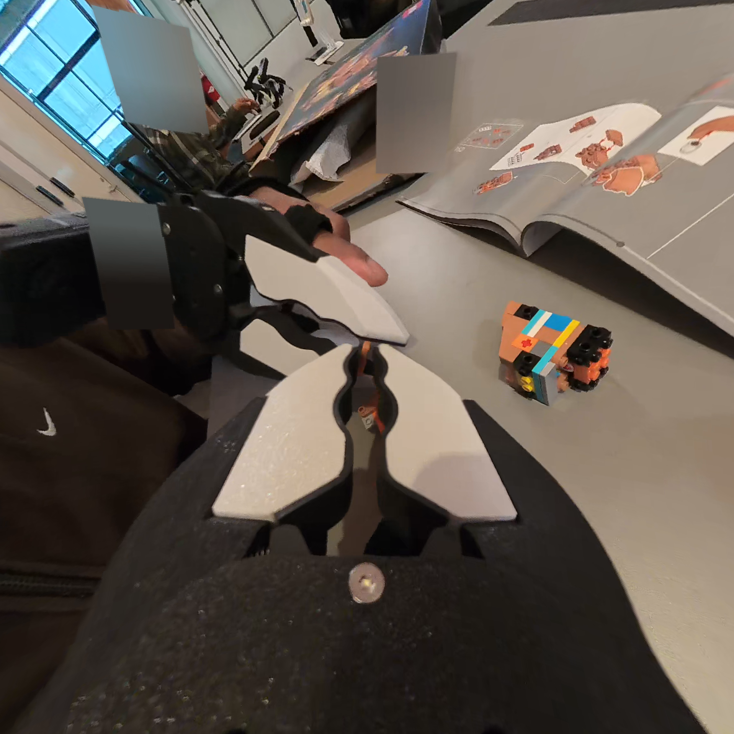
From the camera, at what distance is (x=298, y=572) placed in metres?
0.051

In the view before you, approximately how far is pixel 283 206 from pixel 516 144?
236mm

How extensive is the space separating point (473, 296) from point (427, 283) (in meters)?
0.045

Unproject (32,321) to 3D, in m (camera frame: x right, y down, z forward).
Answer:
(-0.128, -0.018, 0.119)

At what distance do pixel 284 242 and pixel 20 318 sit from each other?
102 mm

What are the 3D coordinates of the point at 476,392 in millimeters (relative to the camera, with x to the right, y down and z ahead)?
(66, 15, 186)

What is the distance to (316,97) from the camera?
46.3 cm

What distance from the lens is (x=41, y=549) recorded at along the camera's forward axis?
6.91 inches

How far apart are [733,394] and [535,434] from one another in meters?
0.077

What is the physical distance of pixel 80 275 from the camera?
0.439ft

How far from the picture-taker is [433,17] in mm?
413

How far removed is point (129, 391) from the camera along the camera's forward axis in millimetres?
288

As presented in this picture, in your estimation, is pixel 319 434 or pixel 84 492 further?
pixel 84 492

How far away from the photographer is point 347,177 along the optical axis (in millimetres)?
444

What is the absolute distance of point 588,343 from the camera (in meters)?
0.135

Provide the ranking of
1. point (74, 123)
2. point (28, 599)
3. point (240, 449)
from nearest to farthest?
1. point (240, 449)
2. point (28, 599)
3. point (74, 123)

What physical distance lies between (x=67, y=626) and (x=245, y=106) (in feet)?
7.197

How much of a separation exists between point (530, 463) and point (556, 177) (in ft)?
0.743

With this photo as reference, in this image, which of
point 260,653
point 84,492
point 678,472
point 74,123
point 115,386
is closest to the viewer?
point 260,653

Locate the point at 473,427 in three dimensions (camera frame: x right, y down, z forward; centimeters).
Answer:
(3.0, 1.7, 8.6)

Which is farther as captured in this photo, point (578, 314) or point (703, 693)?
point (578, 314)

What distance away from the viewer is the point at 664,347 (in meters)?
0.150

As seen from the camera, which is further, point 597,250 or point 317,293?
point 597,250
